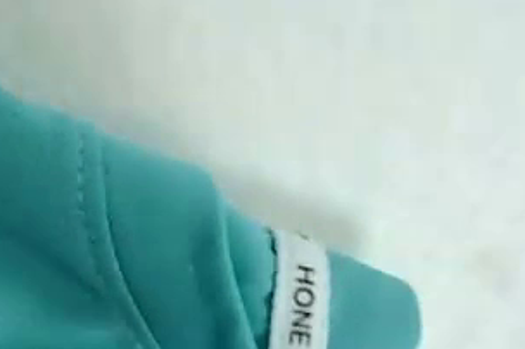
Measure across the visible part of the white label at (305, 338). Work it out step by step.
Real size ≈ 1.1 cm
Edge pixels: (270, 337), (329, 340)
Size in pixels = √((329 - 270)² + (340 - 337)²) = 59 px
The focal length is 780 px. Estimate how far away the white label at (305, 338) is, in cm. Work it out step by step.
Distance from the camera = focal length × real size / size in pixels = 780 × 1.1 / 59 = 14.5 cm
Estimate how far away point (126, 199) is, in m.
0.140
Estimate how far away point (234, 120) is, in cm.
15.5
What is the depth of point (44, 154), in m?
0.137
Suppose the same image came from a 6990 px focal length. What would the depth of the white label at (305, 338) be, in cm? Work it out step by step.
Distance from the camera = focal length × real size / size in pixels = 6990 × 1.1 / 59 = 130.3 cm
